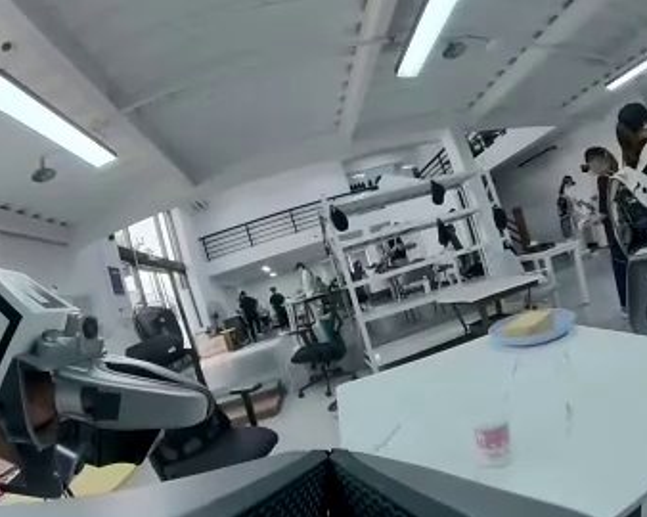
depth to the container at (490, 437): 0.29 m
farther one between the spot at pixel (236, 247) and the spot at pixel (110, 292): the spot at pixel (236, 247)
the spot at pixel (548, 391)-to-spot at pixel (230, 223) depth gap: 4.57 m
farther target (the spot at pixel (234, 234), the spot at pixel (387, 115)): the spot at pixel (234, 234)
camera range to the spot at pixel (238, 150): 3.37 m
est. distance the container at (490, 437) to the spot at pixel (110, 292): 4.98 m
